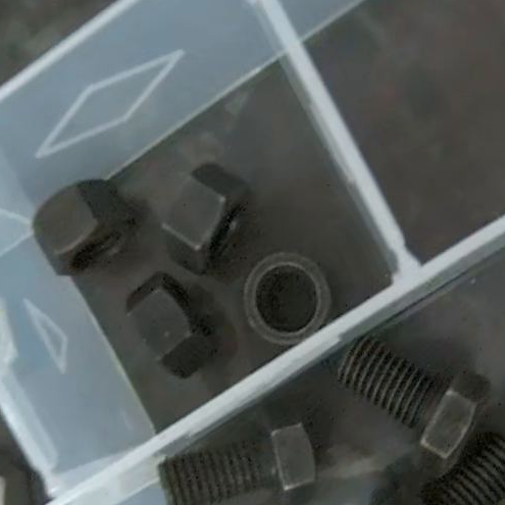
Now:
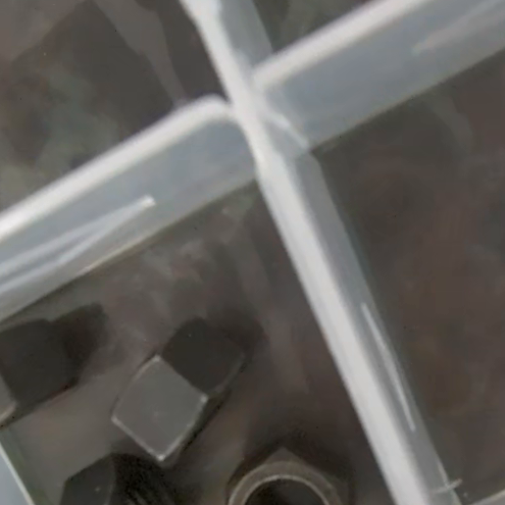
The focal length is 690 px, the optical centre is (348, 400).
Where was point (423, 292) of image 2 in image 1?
[368, 144]
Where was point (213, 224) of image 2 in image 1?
[219, 118]
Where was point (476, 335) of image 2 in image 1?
[409, 169]
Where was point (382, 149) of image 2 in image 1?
[330, 52]
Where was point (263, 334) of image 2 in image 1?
[261, 189]
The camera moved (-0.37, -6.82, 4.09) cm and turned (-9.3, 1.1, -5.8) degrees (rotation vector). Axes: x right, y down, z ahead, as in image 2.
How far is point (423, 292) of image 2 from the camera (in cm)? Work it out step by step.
In image 1: (368, 144)
Lens distortion: small, but non-square pixels can throw off triangulation
Estimated depth ≈ 11.9 cm
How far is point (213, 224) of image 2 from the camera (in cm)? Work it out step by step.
In image 1: (219, 118)
Lens distortion: small, but non-square pixels can throw off triangulation
Estimated depth ≈ 11.9 cm
